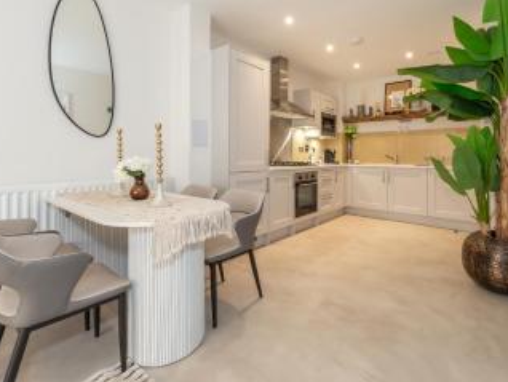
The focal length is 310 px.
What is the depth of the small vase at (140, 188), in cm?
205.5
